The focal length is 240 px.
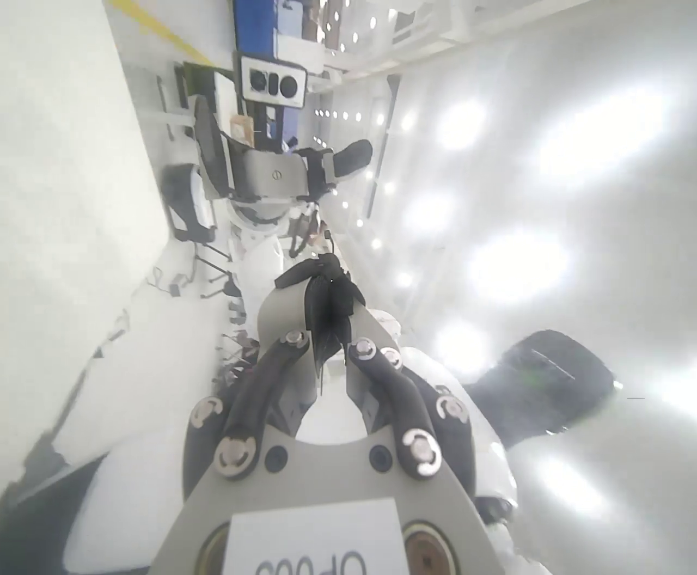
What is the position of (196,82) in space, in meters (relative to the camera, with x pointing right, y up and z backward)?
(-1.268, 1.861, -2.224)

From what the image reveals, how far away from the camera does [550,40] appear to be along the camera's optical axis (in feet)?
11.549

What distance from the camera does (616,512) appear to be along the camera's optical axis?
2.935 m

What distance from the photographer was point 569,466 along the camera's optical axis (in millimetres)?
3272

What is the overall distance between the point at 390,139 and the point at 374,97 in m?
1.119

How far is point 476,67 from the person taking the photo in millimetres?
4326

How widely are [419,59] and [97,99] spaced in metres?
6.776

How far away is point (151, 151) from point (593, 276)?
529.4cm

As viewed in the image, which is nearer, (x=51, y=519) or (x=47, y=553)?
(x=47, y=553)

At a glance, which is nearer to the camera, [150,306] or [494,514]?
[494,514]

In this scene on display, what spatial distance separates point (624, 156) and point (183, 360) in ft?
18.786

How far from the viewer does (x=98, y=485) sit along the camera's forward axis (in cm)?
33.7

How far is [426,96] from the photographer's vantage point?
5160 mm

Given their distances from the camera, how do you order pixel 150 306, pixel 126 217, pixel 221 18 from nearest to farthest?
1. pixel 126 217
2. pixel 150 306
3. pixel 221 18

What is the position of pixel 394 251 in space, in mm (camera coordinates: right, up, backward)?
(1532, 888, -6249)

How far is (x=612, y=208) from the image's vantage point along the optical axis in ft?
10.349

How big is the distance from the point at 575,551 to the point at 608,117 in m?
5.620

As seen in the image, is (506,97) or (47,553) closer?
(47,553)

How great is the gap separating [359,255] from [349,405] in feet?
22.408

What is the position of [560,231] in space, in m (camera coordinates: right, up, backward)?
(3.339, 0.810, -3.605)

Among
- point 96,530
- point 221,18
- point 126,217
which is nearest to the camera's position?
point 96,530

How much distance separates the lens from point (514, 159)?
399.1cm

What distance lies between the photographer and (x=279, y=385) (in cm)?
7.9
